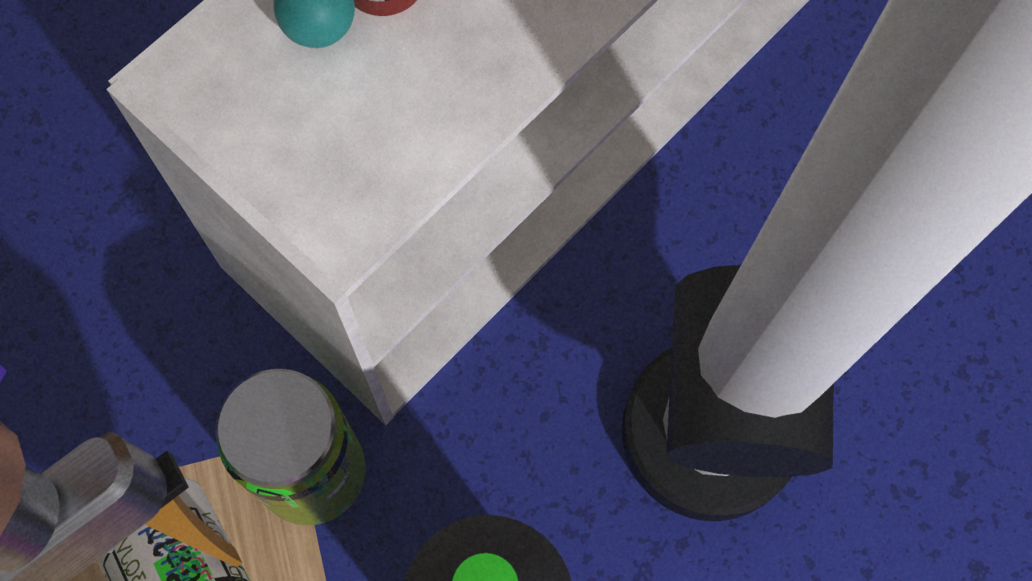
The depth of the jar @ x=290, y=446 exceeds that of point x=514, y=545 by 129 millimeters.
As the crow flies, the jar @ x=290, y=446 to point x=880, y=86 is 460 millimeters.
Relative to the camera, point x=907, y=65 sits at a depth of 355 millimeters.
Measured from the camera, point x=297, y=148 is 651 millimeters away.
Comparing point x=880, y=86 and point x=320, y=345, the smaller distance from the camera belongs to point x=880, y=86.
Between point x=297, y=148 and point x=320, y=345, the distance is 200 millimeters.
